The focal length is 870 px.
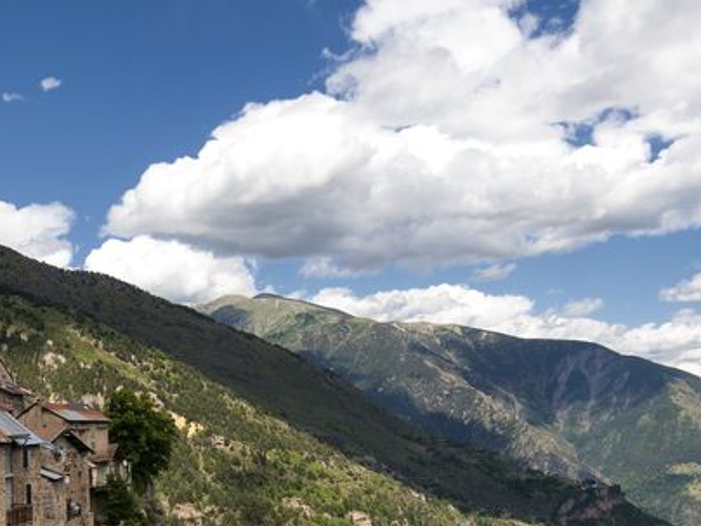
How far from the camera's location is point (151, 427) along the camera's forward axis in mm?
71068

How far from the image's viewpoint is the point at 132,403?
70681mm

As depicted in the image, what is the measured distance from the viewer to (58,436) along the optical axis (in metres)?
52.6

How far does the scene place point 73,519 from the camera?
163 feet

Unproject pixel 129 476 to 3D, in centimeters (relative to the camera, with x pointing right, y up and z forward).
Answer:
(-1834, -1757, 6880)

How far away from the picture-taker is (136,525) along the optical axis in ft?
209

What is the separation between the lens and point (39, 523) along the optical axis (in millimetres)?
40506

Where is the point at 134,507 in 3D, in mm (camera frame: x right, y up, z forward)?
(-16855, -18949, 64537)

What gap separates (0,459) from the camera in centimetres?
3680

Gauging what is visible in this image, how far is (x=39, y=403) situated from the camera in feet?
177

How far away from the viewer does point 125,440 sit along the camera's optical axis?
69.3 meters
